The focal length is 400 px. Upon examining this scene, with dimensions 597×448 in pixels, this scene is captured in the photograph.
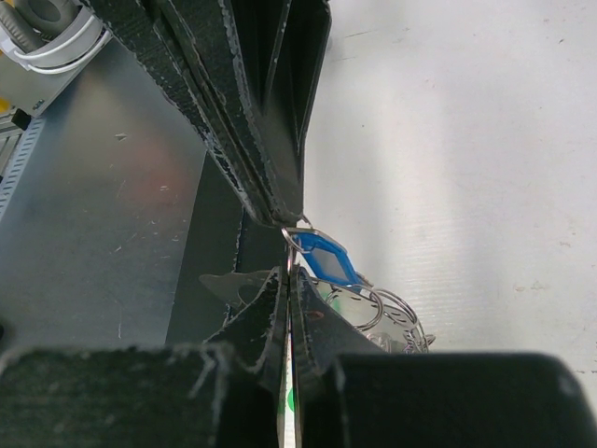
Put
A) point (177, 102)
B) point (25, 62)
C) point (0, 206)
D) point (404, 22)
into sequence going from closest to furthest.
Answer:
point (177, 102) < point (404, 22) < point (0, 206) < point (25, 62)

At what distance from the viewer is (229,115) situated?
11.7 cm

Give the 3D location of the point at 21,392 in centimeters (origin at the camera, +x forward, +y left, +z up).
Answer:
(3.0, 2.1, -1.3)

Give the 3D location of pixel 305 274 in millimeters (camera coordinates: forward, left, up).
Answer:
(133, -2, -17)

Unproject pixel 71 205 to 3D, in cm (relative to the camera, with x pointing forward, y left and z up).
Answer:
(54.0, 30.9, 2.5)

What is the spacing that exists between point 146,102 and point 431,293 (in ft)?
1.601

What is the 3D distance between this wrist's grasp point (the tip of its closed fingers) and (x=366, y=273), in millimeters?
220

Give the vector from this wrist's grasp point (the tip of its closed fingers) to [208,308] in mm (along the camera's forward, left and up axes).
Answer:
(247, 86, -64)

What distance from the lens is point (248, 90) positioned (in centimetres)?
11.6

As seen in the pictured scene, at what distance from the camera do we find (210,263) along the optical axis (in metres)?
0.421

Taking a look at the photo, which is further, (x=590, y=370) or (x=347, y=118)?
(x=347, y=118)

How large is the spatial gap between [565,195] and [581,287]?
0.080 m

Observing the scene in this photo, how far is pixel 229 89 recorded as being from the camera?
11.3 centimetres

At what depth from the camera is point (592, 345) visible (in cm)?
27.9

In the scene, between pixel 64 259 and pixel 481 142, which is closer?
pixel 481 142

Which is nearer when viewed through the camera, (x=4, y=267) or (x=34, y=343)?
(x=34, y=343)

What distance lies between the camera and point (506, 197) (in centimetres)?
34.9

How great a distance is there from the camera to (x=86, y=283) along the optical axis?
1.523ft

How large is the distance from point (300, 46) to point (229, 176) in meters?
0.056

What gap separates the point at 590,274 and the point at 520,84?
20.2 cm

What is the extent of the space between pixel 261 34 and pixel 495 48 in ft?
1.299

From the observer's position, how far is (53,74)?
67.0 cm

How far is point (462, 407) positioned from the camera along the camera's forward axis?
0.030 metres

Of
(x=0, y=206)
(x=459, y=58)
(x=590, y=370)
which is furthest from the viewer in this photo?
(x=0, y=206)

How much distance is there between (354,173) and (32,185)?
0.488 metres

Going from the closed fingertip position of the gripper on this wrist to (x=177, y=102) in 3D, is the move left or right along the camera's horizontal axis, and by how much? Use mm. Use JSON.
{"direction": "left", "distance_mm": 33}

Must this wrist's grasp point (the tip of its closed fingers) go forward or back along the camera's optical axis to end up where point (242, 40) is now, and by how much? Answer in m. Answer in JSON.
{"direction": "back", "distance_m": 0.037}
